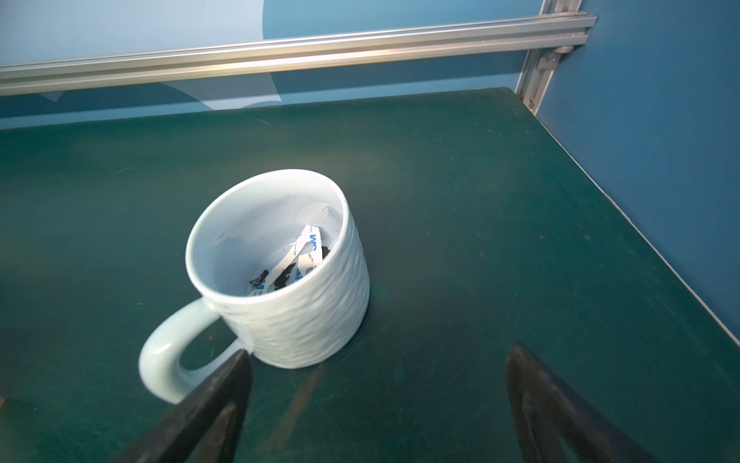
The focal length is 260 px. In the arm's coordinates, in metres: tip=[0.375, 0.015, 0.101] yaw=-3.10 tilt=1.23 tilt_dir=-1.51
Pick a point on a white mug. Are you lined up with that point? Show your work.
White mug: at (288, 288)
Where the gripper would land, going straight down: (376, 409)
Error right in the picture ~ -0.039 m
Error up in the picture ~ 0.032 m
Picture right, in the arm's axes = (cos(yaw), sin(yaw)) = (cos(-3.10), sin(-3.10)) = (-0.999, -0.042)
Picture up, in the arm's axes = (-sin(yaw), cos(yaw)) = (0.042, -0.999)
Move = error right * picture right + error up * picture up = -0.039 * (-0.999, -0.042) + 0.032 * (0.042, -0.999) = (0.040, -0.030) m
Target = tip + move = (0.375, 0.015) + (0.040, -0.030) = (0.415, -0.015) m
Distance to move = sqrt(0.040**2 + (-0.030)**2) = 0.050 m
Lined up (within 0.02 m)? 0.050 >= 0.02, so no
